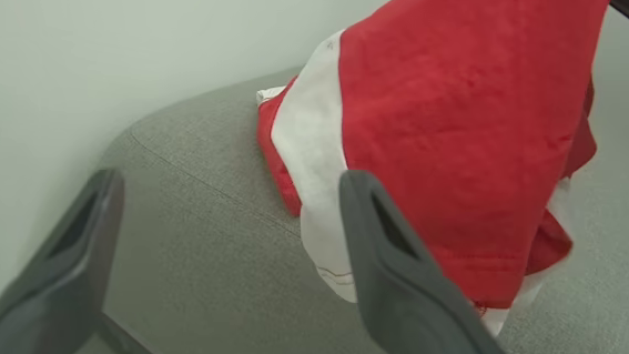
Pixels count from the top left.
Operator: Estimate the camera's range to the point at <598, 319>. Answer in m. Use a full sentence.
Robot: The scene depth at the point at <598, 319> is 0.470 m.
Operator: I'd like the distance from the camera to the point at <7, 191>. Answer in m. Use a full sentence.
Robot: The distance from the camera to the point at <7, 191> comes out to 0.567 m.
Operator: Along the viewing direction, how far away is the point at <240, 342>, in m? Use a full sentence.
Robot: The point at <240, 342> has a depth from the camera of 0.515 m.
Operator: Give me the depth of the point at <11, 102>. Answer in m. Use a full sentence.
Robot: The point at <11, 102> lies at roughly 0.525 m from the camera.
